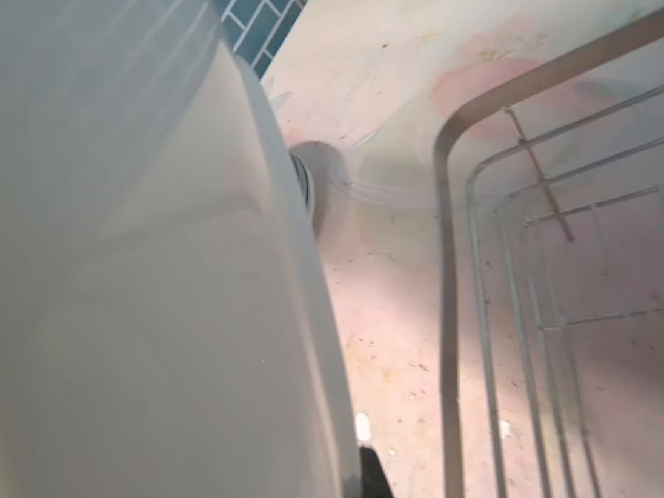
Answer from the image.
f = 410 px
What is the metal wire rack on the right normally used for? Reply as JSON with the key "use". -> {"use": "holding dishes while they drain and dry"}
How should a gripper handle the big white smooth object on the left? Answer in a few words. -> Grip its edge gently but firmly.
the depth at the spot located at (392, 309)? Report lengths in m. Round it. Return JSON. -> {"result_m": 0.32}
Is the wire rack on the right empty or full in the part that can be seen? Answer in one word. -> Empty
